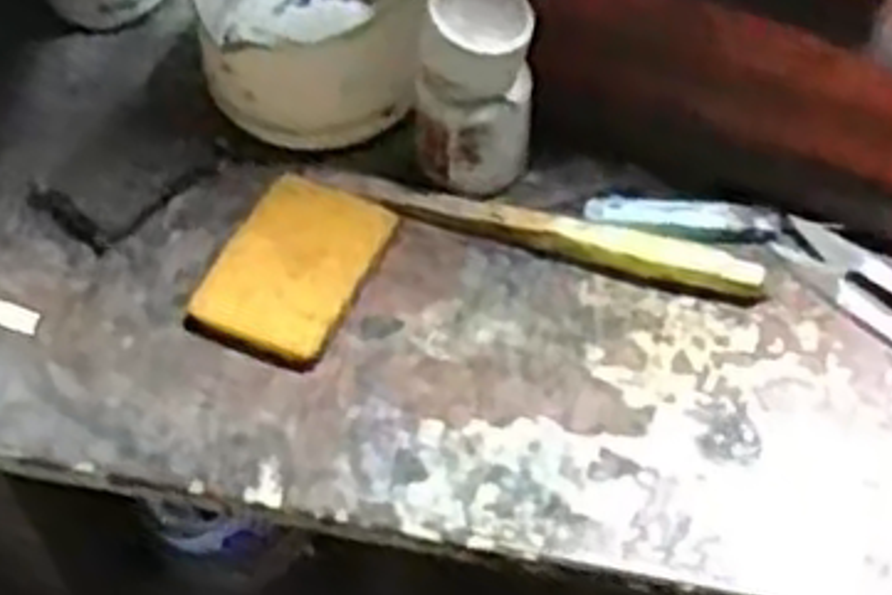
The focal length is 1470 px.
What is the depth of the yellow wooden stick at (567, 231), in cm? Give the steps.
Edges: (313, 173), (764, 286)
Physical size ≈ 17.5 cm
Size in the image = √((764 − 313)² + (286 − 173)²) = 465 px
Distance from the camera = focal length × physical size ÷ size in the image = 1470 × 17.5 ÷ 465 = 55.3 cm
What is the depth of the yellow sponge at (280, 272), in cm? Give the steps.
Edges: (338, 188), (241, 349)
Physical size ≈ 6.9 cm
Size in the image = √((338 − 241)² + (349 − 188)²) = 188 px
Distance from the camera = focal length × physical size ÷ size in the image = 1470 × 6.9 ÷ 188 = 54.0 cm
